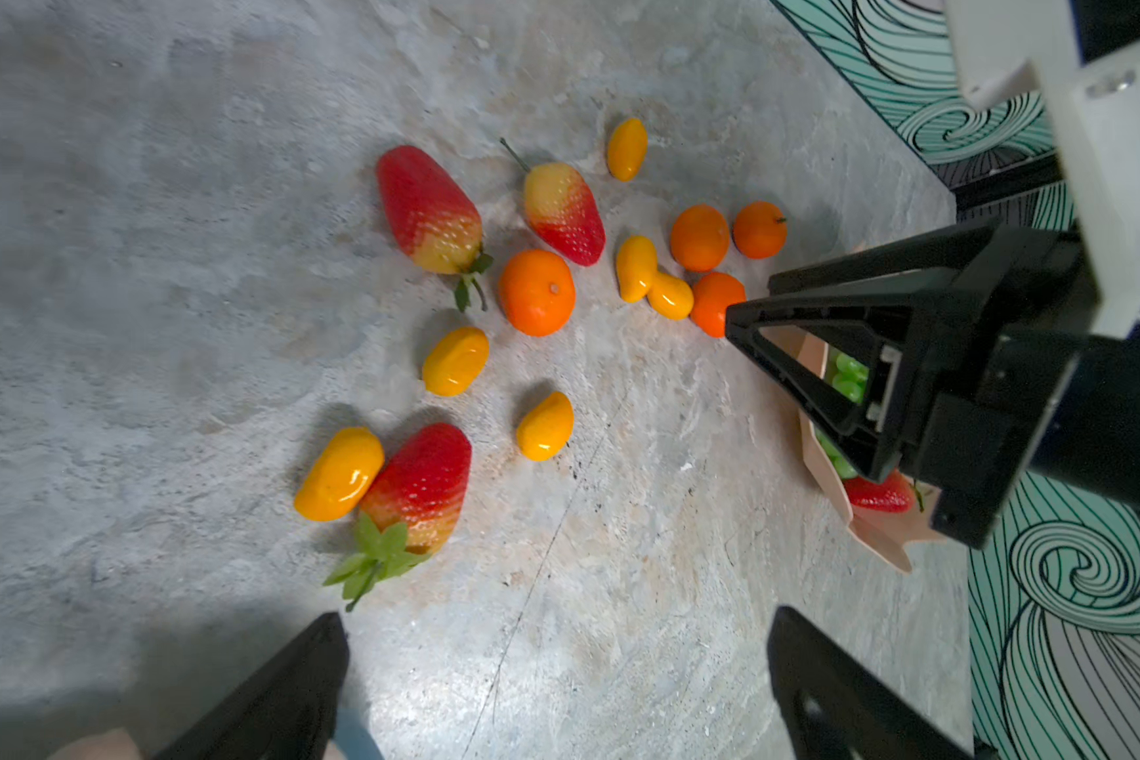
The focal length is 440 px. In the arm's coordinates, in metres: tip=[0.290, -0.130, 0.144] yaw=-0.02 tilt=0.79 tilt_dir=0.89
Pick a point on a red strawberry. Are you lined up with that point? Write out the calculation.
Red strawberry: pixel (409, 506)
Going straight down, the gripper lands at: (426, 533)
Offset right in the image ≈ -0.008 m
Offset up in the image ≈ 0.011 m
Image right, in the arm's axes = (cos(yaw), sin(yaw)) = (cos(-0.02), sin(-0.02)) = (1.000, -0.020)
Image up, in the arm's axes = (-sin(yaw), cos(yaw)) = (0.020, 1.000)
Move = offset right × image right + offset up × image up = -0.008 × (1.000, -0.020) + 0.011 × (0.020, 1.000) = (-0.008, 0.011) m
New position = tip + move = (0.290, -0.130) + (-0.008, 0.011) = (0.282, -0.119) m
Length of the move = √((-0.008)² + 0.011²) = 0.014 m
Lined up (within 0.02 m)? 0.014 < 0.02, so yes
